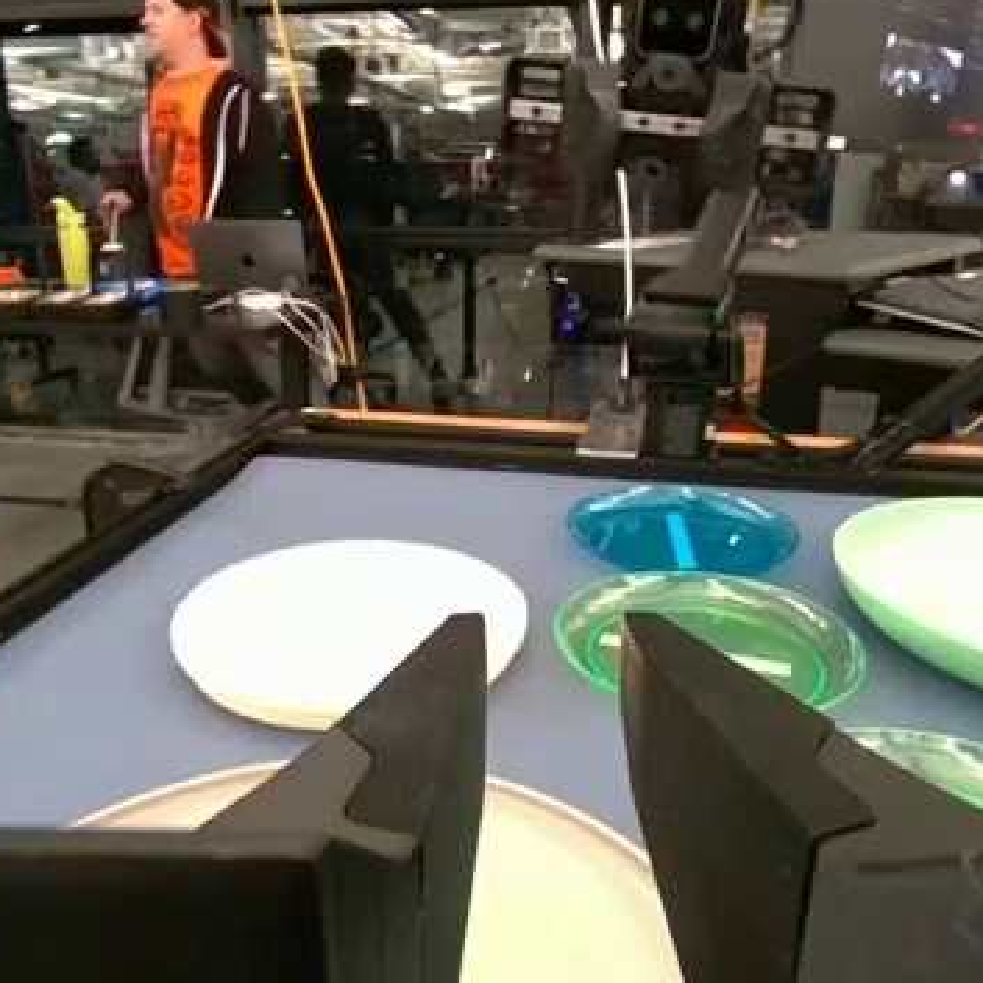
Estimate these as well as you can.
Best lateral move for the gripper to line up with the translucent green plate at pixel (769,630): right.
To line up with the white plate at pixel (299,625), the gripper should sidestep left.
